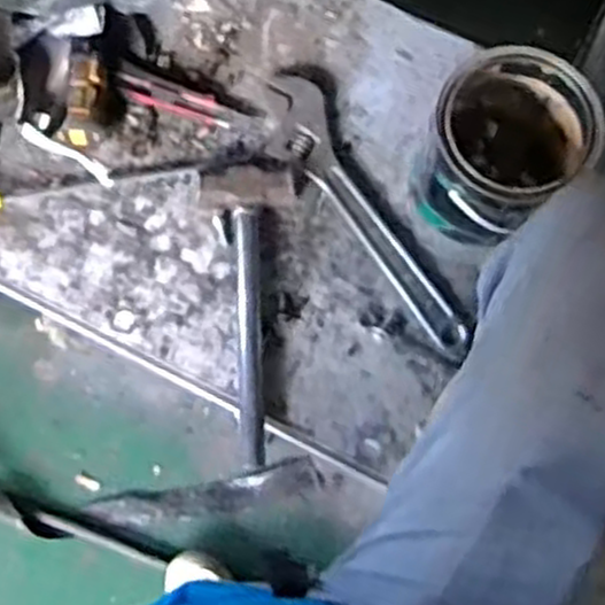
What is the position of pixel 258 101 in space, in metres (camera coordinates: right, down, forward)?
(-0.049, -0.225, 1.011)

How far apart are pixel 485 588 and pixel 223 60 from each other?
70.6 centimetres

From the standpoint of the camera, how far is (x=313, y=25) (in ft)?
3.430

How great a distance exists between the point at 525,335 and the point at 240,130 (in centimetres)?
54.3

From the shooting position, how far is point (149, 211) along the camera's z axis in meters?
0.990

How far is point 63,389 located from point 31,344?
0.094m

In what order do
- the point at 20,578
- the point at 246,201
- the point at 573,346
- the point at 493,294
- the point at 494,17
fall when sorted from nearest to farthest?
the point at 573,346, the point at 493,294, the point at 246,201, the point at 20,578, the point at 494,17

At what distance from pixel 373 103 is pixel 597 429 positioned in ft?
1.953

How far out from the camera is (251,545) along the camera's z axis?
1.431 m

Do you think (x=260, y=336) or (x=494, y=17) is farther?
(x=494, y=17)

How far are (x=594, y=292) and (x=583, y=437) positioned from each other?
8.3 cm

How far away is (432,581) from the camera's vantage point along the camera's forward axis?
54.9cm

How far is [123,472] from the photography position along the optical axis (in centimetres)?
145.6

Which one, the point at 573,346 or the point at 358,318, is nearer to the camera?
the point at 573,346

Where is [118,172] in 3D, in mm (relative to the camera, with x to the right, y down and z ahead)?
(-205, -145, 999)

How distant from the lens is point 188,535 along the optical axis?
1426 mm

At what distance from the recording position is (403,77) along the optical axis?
1.041 m

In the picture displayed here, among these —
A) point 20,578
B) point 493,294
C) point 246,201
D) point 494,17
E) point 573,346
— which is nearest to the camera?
point 573,346

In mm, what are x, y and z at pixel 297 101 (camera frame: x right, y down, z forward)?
(-5, -222, 1001)

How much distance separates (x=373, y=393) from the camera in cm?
96.3

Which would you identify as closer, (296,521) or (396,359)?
(396,359)

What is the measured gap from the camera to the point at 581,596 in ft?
1.732

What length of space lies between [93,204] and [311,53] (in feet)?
0.999
